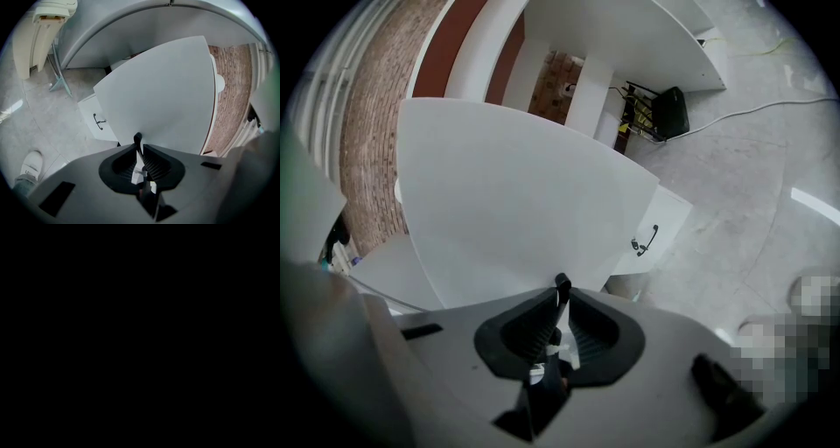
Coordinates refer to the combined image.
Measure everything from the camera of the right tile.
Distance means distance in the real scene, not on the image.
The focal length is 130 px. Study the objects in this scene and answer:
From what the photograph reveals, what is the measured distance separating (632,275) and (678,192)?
0.431 meters

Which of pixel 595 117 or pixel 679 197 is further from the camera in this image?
pixel 595 117

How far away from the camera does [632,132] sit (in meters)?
0.674

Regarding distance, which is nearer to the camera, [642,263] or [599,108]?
[642,263]

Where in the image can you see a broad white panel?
(508, 192)

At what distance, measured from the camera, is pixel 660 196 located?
0.300 meters

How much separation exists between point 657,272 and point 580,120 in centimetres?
75.3

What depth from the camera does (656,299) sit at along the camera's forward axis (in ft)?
1.426

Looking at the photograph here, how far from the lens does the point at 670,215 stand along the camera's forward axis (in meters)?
0.345

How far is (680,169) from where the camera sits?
41.4 cm

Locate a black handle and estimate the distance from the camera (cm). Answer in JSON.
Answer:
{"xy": [651, 239], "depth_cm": 35.0}

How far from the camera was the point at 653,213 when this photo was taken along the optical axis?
0.322m

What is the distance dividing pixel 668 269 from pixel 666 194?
12.35 inches

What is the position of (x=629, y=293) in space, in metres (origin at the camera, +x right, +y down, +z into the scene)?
(0.340, 0.350, 0.578)

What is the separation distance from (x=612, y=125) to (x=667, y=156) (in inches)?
14.98

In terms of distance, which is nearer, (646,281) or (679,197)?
(679,197)

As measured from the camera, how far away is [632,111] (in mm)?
628

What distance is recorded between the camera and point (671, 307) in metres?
0.366

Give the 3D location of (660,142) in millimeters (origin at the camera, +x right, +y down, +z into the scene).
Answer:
(478, -394, 489)
